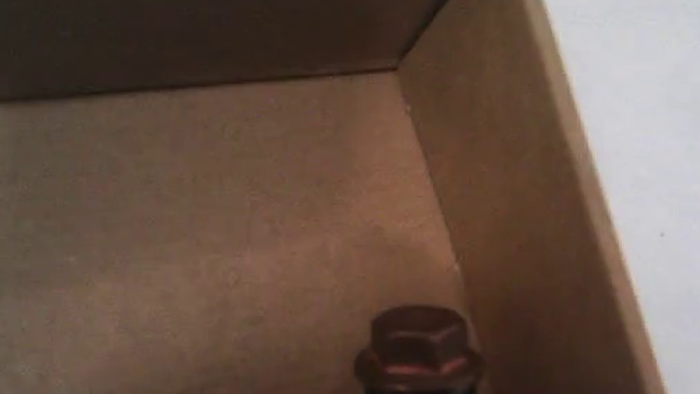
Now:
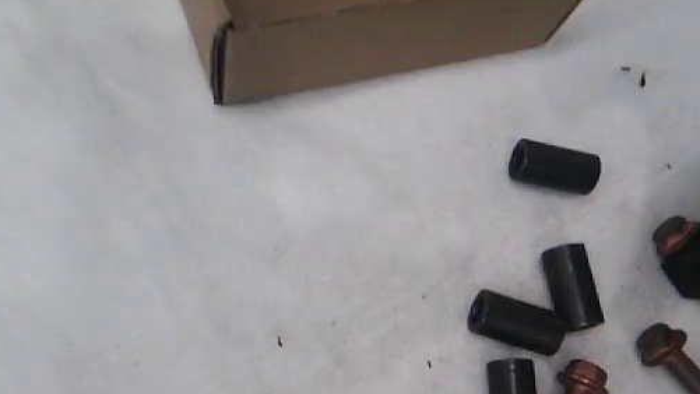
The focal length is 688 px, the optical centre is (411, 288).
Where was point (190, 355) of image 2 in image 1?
out of view
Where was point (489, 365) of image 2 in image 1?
out of view
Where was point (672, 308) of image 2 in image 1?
out of view
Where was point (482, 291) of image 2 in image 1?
out of view
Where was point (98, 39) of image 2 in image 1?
out of view
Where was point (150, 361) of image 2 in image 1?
out of view
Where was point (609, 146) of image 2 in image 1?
out of view
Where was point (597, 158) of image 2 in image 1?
out of view
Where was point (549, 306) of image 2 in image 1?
out of view
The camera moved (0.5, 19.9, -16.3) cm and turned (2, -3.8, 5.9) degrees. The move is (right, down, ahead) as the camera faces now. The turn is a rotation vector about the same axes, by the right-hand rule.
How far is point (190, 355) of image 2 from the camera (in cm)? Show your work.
Same point in image 1: out of view, so can't triangulate
Depth ≈ 23.3 cm
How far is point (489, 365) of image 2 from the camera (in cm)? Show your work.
Same point in image 1: out of view, so can't triangulate
Depth ≈ 25.7 cm
